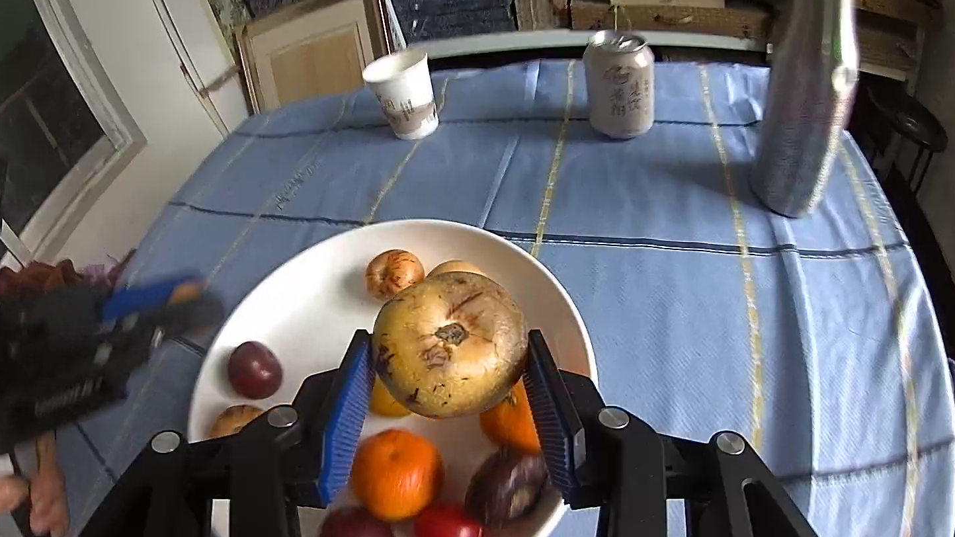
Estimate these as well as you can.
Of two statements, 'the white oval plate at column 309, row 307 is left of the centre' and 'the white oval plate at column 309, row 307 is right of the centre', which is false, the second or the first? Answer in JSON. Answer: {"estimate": "the second"}
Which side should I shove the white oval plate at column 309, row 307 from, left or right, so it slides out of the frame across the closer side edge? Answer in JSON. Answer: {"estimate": "right"}
